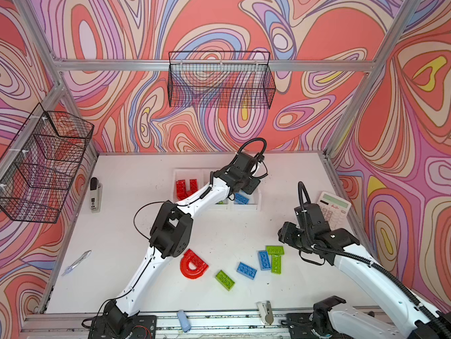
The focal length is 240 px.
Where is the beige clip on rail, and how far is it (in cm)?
(266, 315), 75.3 cm
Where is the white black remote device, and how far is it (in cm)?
(96, 188), 104.1 cm
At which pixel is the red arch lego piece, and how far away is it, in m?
(191, 266), 0.865 m
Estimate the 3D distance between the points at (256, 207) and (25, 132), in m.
0.846
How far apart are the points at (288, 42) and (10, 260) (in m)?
1.163
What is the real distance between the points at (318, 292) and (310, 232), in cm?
34.5
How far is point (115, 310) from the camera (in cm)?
64.8
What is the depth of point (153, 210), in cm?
61.1
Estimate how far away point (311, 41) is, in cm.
89.0
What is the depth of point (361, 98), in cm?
103.1
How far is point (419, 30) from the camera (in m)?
0.767
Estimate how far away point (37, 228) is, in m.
0.847
